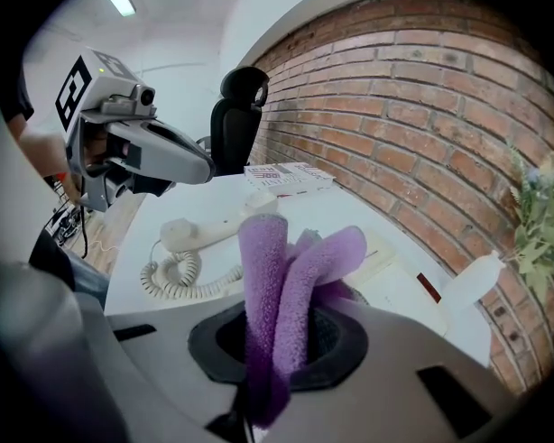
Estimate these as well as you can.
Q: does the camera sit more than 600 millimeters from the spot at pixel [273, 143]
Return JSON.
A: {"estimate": true}
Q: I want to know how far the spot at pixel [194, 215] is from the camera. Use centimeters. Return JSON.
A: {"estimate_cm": 26.3}
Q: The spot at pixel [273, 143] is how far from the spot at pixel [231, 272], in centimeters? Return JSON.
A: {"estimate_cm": 84.7}
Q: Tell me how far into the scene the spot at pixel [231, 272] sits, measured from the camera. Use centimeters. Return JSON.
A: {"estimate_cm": 16.1}
